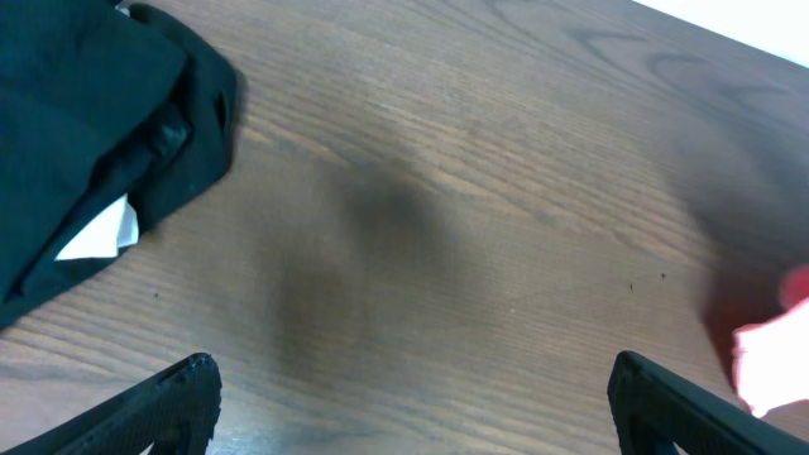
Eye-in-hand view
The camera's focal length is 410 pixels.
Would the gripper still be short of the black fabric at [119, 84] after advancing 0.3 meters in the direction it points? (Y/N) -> N
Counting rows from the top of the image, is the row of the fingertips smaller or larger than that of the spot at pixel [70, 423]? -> smaller
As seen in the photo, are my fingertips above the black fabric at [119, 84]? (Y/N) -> N
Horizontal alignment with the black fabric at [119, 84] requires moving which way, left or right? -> left
